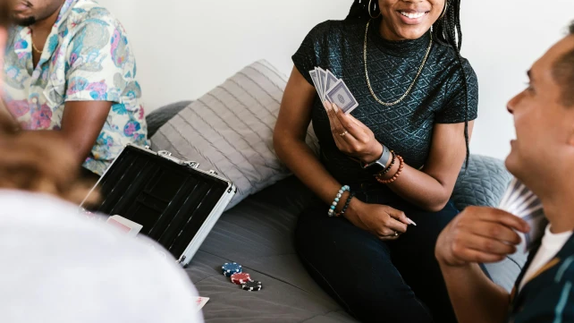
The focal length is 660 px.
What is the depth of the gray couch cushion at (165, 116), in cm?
275.0
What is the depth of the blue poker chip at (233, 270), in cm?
184.0
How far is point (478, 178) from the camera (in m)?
2.260
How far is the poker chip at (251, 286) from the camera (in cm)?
175.4
